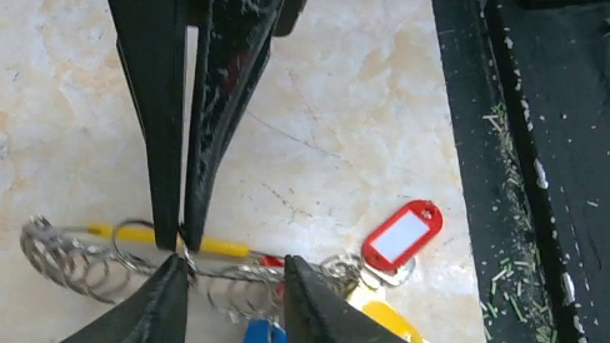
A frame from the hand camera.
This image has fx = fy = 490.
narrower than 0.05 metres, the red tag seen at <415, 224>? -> Yes.
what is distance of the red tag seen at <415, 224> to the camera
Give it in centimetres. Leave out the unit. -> 25.5
